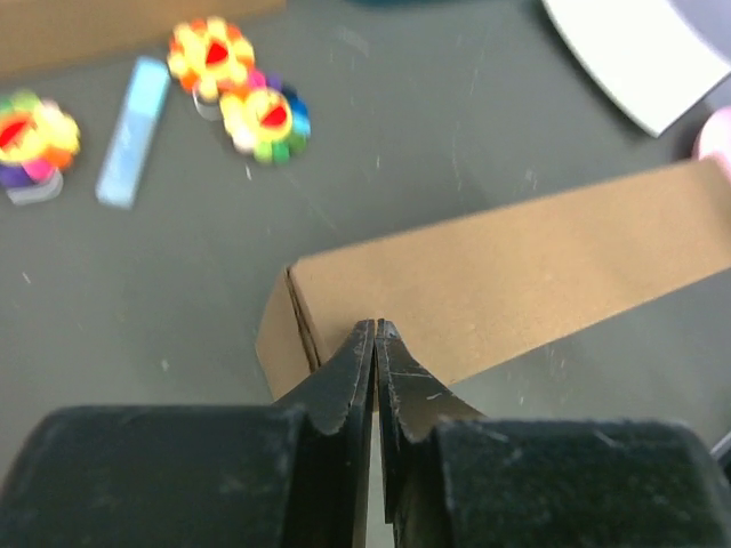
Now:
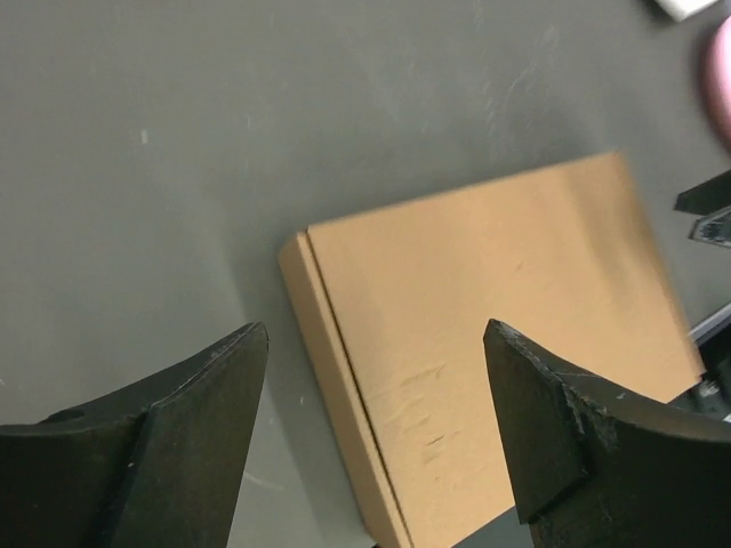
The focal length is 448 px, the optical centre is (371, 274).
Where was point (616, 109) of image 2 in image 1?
hidden
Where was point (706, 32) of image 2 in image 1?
[689, 132]
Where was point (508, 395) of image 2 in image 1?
on the gripper
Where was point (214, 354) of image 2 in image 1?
on the gripper
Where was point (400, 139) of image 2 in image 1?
hidden
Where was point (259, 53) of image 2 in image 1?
[259, 258]
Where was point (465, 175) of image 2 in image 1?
hidden
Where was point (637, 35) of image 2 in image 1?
[620, 149]
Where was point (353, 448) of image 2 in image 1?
out of view
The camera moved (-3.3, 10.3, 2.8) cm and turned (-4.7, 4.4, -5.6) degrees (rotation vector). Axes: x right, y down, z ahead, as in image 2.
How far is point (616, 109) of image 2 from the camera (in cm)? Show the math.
In image 1: hidden, so can't triangulate
Estimated depth ≈ 44.4 cm
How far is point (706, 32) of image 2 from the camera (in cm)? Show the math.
In image 1: (689, 132)
Lens distortion: small
With the camera's turn undone = (689, 132) rotated by (4.7, -4.4, 5.6) degrees = (661, 129)
Parallax in y = 129 - 32 = 97 px
Pixels from centre = 129 - 274 = -145 px
Depth = (focal length * move down - pixels from centre * move ahead) / parallax = (448 * 10.3 - (-145) * 2.8) / 97 = (4614.4 - (-406)) / 97 = 5020.4 / 97 = 51.8 cm
